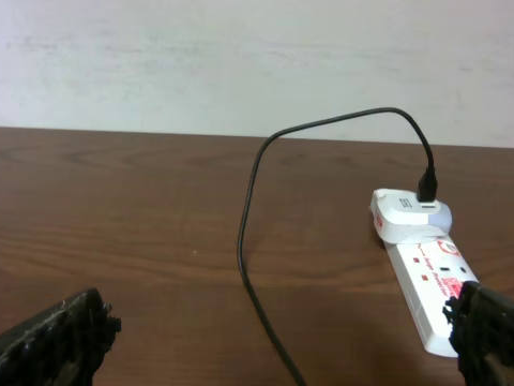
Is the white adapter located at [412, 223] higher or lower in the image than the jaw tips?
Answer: higher
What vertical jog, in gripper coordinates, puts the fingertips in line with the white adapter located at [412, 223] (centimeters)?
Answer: down: 9.1
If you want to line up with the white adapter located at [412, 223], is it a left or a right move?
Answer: right
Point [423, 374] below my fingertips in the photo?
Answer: yes
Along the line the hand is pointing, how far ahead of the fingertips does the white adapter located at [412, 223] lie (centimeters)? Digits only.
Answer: 21.3
